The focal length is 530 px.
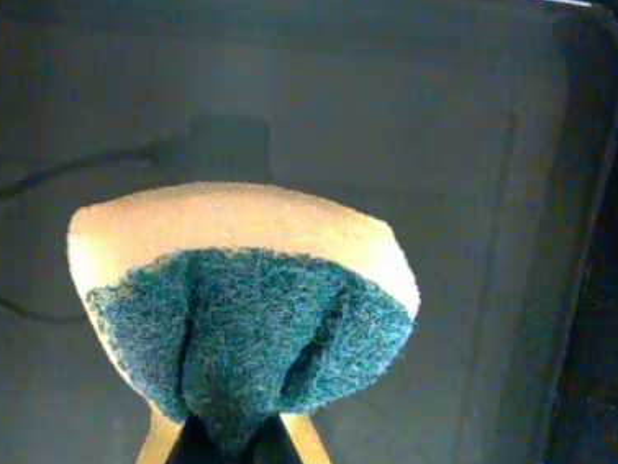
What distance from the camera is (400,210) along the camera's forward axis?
0.156 metres

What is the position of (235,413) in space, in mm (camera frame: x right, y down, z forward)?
(-11, 28, 80)

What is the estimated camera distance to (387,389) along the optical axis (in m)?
0.163

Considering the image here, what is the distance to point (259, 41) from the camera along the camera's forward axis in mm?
143

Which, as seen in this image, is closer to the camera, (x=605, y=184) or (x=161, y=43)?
(x=161, y=43)

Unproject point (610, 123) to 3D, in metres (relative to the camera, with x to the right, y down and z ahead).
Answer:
(0.084, -0.030, 0.161)

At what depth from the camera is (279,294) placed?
0.259 ft

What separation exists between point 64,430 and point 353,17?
0.144m

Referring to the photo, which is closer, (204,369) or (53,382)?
(204,369)

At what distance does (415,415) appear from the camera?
16.6 centimetres

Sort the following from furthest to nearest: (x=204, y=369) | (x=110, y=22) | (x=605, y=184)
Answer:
1. (x=605, y=184)
2. (x=110, y=22)
3. (x=204, y=369)

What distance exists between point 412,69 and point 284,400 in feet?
0.334

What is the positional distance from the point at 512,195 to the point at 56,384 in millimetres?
143

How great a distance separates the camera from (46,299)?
0.143 metres

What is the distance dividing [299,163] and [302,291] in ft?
0.248

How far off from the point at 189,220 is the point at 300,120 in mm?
76

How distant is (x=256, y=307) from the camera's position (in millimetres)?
79

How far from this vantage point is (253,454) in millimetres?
72

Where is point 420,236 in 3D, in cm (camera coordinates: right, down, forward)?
(3.1, 0.1, 15.8)

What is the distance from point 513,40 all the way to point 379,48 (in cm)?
3.7

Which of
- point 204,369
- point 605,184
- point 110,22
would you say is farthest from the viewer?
point 605,184

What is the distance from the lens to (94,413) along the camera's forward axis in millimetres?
150
